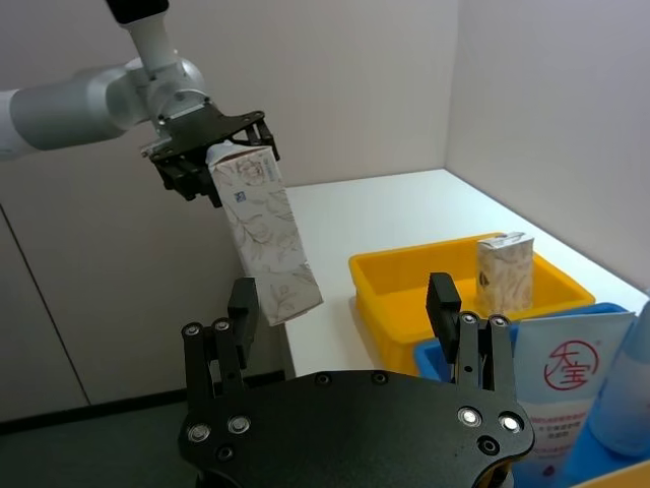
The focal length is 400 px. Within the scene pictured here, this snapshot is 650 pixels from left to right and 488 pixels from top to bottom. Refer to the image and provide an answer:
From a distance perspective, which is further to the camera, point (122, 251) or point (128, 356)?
point (128, 356)

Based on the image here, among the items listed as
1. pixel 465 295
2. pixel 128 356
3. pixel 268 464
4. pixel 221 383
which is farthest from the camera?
pixel 128 356

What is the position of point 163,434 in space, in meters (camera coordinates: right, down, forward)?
(-0.440, 0.518, 1.062)

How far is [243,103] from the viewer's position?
0.862 metres

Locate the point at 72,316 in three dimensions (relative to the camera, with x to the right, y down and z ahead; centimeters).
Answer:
(-64.9, 19.1, 100.9)

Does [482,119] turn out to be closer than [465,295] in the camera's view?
No

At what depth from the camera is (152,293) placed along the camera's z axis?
1.019 meters

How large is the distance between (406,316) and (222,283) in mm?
636

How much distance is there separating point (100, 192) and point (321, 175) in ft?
1.647

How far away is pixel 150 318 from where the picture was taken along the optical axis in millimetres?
1054

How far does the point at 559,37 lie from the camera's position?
576 millimetres

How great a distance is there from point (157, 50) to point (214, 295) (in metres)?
0.758

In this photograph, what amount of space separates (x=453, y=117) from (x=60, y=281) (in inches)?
40.09

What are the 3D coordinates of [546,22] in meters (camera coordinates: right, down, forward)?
(0.332, -0.330, 0.596)

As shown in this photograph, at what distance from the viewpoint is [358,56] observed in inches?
33.82

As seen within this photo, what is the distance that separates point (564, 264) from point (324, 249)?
1.252ft

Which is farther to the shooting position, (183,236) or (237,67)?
(183,236)

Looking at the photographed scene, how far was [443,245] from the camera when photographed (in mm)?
546

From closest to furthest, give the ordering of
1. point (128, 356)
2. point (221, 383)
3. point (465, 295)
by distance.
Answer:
point (221, 383), point (465, 295), point (128, 356)

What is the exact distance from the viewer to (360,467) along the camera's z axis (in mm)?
96

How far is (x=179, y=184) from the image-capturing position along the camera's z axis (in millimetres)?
308

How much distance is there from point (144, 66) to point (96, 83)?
90 millimetres

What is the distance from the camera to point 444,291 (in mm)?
168
